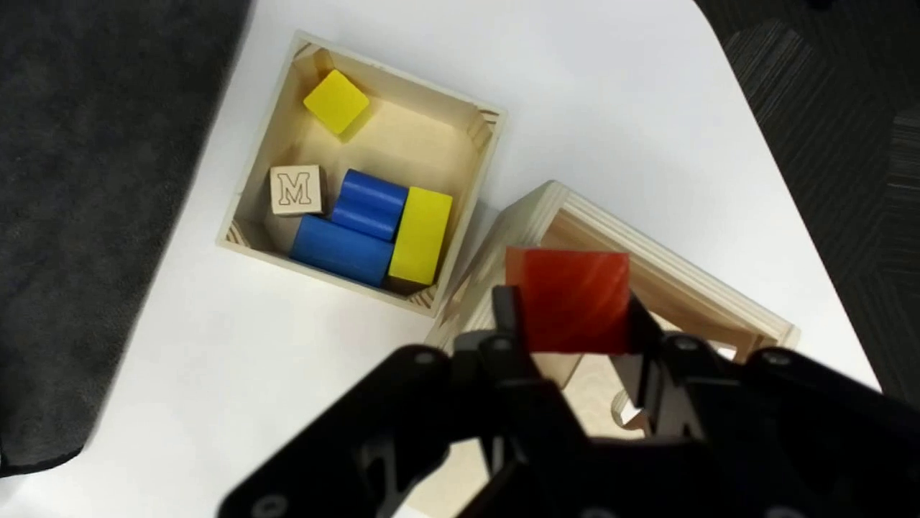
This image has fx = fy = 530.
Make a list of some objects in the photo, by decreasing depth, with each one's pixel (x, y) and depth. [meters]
wooden box: [413, 131], 0.370 m
yellow block: [420, 237], 0.338 m
yellow block: [336, 102], 0.334 m
blue block: [326, 245], 0.331 m
wooden letter block: [294, 190], 0.330 m
blue block: [359, 188], 0.329 m
blue block: [347, 212], 0.329 m
wooden box: [680, 295], 0.268 m

